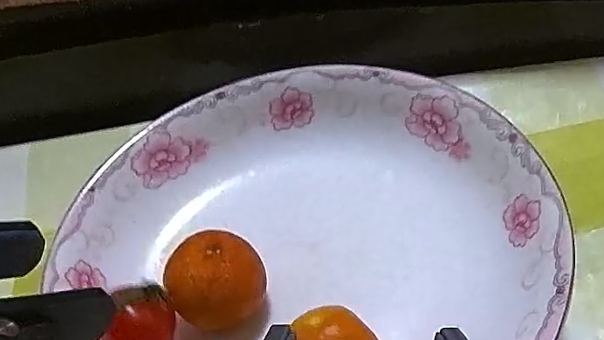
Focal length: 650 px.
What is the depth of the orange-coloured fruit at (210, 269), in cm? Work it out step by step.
Real size ≈ 3.5 cm
Opposite edges: (192, 234), (238, 325)
Size in the image = √((238 - 192)² + (325 - 234)²) = 102 px
Depth = focal length · real size / size in the image = 650 · 3.5 / 102 = 22.3 cm
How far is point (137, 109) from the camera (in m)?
0.31
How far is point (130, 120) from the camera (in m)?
0.32
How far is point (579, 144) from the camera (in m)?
0.28
